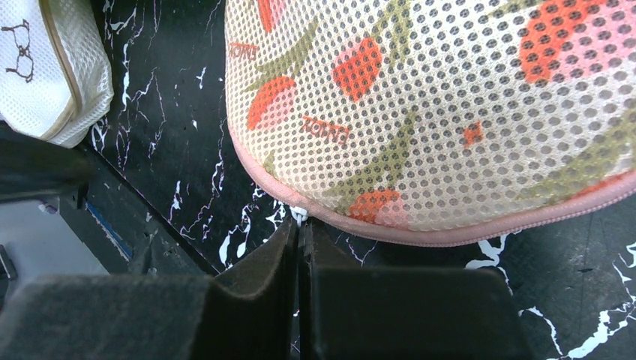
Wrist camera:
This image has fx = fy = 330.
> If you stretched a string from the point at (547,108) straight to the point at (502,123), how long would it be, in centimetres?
1
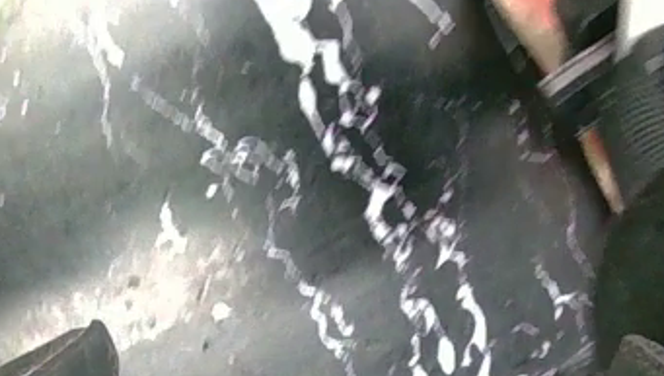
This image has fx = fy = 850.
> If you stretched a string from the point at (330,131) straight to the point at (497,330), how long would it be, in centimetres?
11
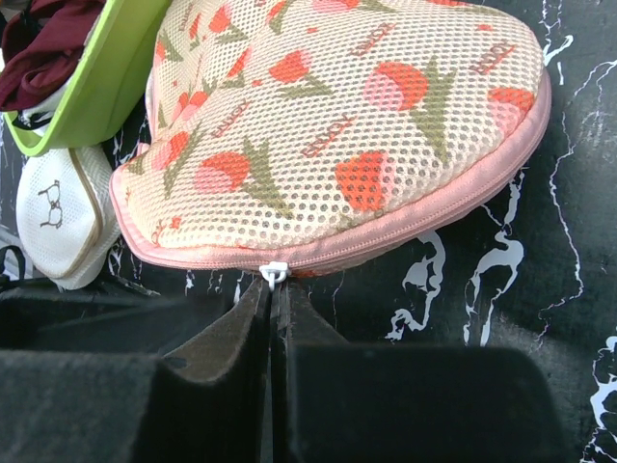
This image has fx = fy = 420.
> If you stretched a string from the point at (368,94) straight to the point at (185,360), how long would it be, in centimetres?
12
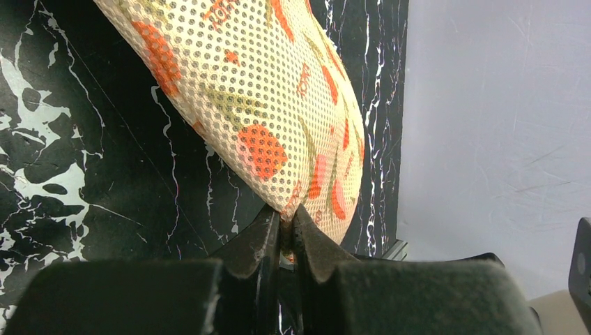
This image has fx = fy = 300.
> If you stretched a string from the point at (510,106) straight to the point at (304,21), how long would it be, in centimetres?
44
